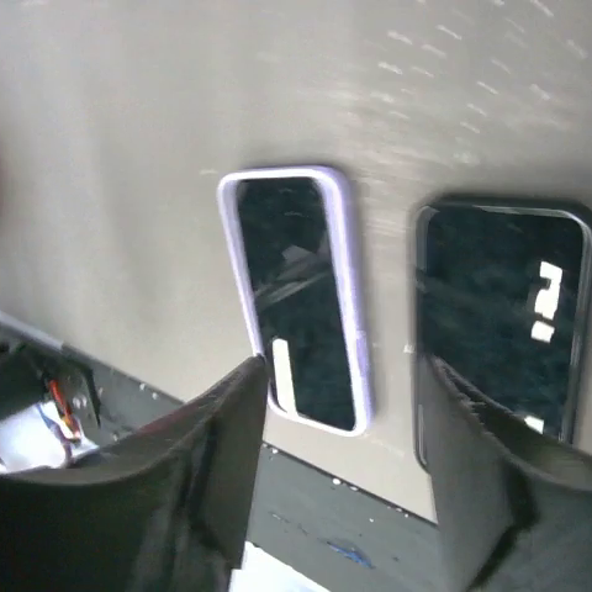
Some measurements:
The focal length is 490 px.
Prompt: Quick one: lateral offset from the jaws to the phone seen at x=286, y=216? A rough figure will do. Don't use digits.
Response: Left by three centimetres

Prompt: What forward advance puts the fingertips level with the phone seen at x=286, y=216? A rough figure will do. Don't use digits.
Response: Eleven centimetres

